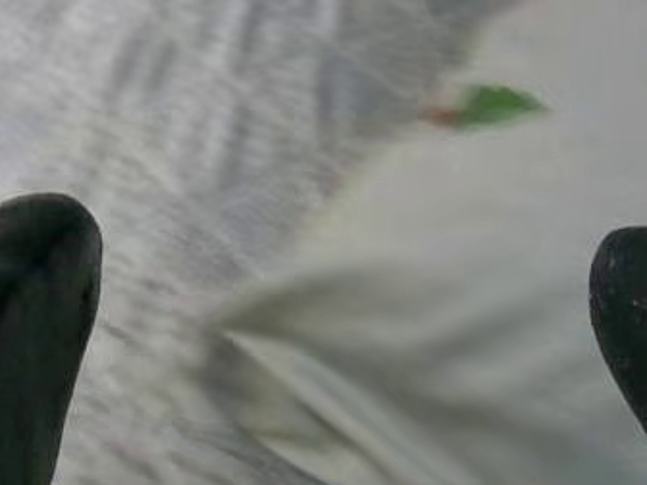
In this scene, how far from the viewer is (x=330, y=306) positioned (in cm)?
33.6

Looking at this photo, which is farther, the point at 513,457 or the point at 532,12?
the point at 532,12

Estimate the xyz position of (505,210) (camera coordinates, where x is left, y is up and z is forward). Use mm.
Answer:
(-71, 13, 311)

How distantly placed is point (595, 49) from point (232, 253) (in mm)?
215

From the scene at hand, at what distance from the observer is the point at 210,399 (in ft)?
1.203

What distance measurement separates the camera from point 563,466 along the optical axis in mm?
294

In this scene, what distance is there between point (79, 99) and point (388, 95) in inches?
8.52

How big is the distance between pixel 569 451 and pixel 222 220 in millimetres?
239

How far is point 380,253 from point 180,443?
0.413ft

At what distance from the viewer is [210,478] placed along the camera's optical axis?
13.61 inches

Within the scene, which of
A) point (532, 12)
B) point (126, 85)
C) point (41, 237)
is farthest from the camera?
point (126, 85)

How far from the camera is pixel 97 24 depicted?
0.592 m

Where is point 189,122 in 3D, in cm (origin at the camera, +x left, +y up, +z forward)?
(8.9, 8.0, 51.9)

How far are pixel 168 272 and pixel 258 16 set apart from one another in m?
0.286

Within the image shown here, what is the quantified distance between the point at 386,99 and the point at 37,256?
0.499 m

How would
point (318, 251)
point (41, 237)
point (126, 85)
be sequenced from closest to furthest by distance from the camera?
point (41, 237) < point (318, 251) < point (126, 85)

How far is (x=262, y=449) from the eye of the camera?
13.99 inches

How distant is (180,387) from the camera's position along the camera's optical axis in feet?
1.228

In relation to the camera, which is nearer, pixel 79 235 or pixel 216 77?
pixel 79 235

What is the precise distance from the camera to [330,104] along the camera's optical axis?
1.805ft

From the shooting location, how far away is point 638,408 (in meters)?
0.097

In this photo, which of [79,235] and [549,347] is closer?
[79,235]

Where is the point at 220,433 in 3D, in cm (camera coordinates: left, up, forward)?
(4.7, -8.6, 35.9)
